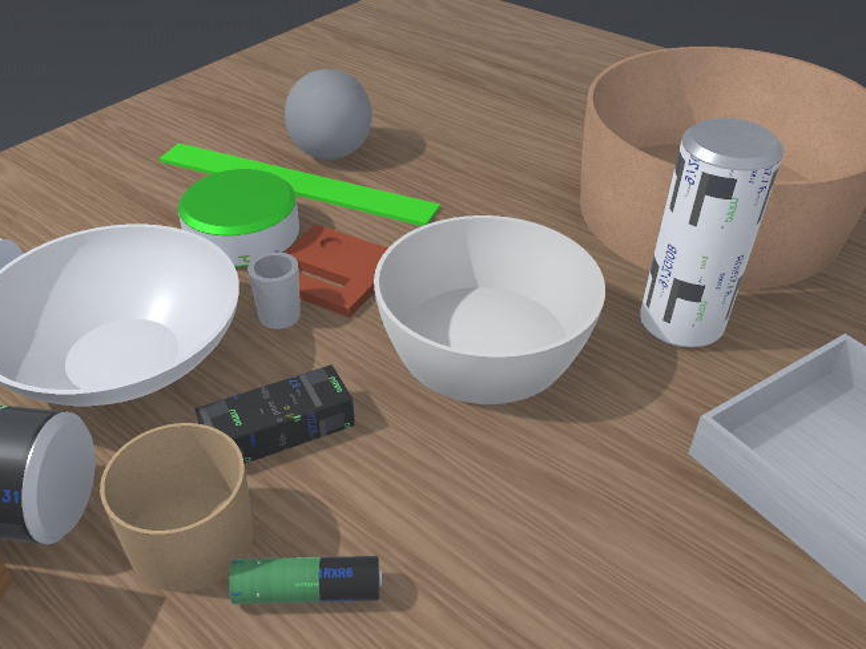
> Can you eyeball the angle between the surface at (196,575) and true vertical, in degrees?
2
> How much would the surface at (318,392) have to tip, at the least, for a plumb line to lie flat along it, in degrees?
90
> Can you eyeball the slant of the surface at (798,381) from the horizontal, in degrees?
90
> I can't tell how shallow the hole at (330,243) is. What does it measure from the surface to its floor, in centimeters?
0.3
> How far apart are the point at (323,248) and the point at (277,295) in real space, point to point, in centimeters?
9.1
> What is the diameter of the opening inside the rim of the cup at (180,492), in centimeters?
6.4
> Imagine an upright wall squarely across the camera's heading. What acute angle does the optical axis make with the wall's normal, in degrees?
41
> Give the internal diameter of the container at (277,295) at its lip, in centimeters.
2.4
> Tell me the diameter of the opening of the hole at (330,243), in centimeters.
1.5
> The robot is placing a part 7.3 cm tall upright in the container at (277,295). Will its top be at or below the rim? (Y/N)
N
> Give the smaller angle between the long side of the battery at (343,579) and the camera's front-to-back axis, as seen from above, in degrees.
86
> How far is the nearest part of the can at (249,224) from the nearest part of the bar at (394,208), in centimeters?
2.4
